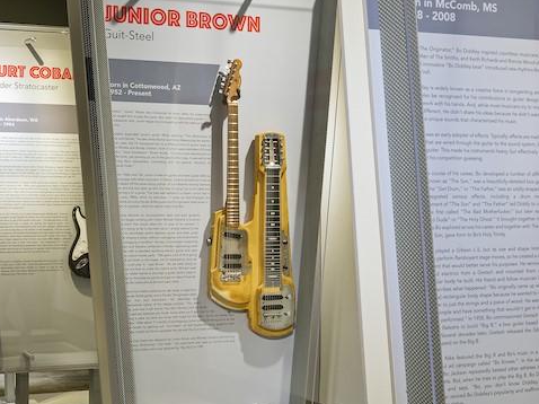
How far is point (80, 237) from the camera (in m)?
5.86
